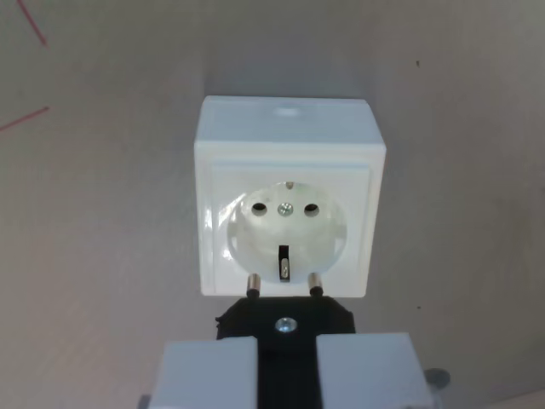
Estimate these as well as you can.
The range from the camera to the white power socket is 0.18 m.
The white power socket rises 0.06 m from the work surface.
